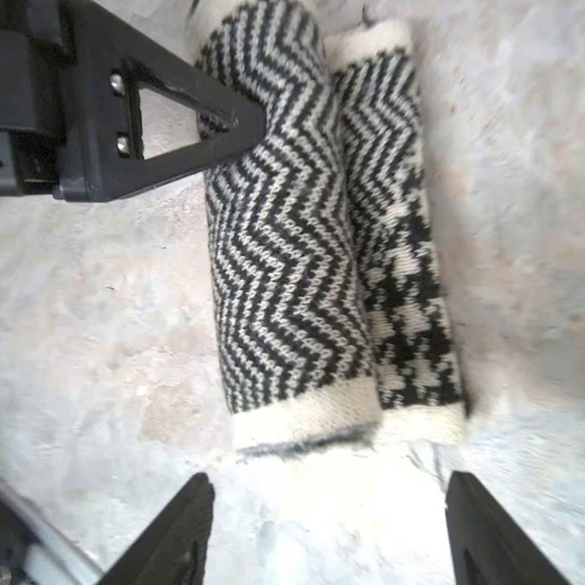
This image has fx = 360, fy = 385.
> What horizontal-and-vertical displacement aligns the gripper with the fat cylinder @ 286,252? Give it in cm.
Left 2.5 cm, up 1.8 cm.
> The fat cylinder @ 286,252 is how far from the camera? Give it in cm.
Roughly 17.2 cm.
